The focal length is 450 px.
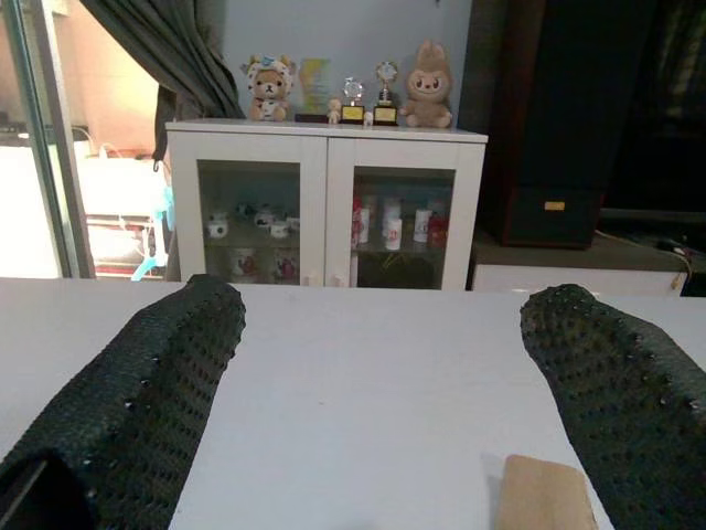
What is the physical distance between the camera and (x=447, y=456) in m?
0.312

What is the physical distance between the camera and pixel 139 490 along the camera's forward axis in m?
0.062

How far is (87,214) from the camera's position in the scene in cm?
140.3

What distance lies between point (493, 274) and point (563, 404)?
1.001 meters

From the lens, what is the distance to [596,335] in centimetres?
8.1

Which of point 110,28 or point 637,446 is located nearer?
point 637,446

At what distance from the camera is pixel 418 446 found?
32.0 centimetres

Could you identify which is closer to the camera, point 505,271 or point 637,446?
point 637,446

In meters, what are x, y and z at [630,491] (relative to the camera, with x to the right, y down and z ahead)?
(0.046, 0.039, 0.072)

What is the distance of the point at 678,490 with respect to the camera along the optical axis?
0.208 ft

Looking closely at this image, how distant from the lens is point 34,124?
125.3 centimetres

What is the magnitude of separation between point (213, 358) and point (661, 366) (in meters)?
0.078

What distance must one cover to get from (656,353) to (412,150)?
0.943 m

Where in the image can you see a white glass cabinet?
(325, 205)

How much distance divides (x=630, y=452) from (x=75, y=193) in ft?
4.951

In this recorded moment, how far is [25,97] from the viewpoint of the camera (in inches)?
48.20

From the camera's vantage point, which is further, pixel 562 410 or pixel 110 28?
pixel 110 28

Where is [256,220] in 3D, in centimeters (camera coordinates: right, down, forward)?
(-22.2, -8.6, 108.0)
